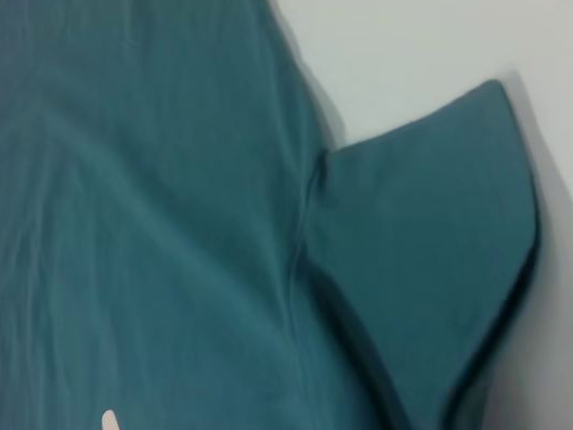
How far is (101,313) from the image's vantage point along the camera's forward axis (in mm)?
372

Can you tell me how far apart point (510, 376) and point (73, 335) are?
268 mm

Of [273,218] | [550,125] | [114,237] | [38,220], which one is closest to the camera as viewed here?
[550,125]

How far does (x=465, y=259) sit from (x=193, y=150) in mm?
171

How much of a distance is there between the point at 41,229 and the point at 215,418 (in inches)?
8.58

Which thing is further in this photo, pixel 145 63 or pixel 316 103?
pixel 145 63

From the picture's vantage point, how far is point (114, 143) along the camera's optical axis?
404 millimetres

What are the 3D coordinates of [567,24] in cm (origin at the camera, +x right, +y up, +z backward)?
(9.4, 6.4, -22.4)

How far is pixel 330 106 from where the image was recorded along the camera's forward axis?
0.949ft

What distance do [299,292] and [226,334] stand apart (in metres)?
0.05

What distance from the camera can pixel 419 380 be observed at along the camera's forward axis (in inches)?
8.92

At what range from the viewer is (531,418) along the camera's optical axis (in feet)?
0.66

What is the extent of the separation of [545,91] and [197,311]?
18.1cm

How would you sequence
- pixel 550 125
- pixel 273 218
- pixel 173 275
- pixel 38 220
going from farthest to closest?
pixel 38 220, pixel 173 275, pixel 273 218, pixel 550 125

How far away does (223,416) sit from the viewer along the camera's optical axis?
28.8cm

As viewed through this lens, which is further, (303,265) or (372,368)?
(303,265)

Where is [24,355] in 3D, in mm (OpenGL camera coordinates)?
(-169, -91, -422)

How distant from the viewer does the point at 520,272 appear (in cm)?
21.3

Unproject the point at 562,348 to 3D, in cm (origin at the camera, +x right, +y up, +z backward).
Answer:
(8.3, -4.0, -19.9)

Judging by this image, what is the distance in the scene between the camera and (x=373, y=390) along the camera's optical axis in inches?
9.29

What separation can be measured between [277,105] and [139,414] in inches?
6.62

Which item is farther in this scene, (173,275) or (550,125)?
(173,275)

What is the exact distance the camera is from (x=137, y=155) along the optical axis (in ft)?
1.26
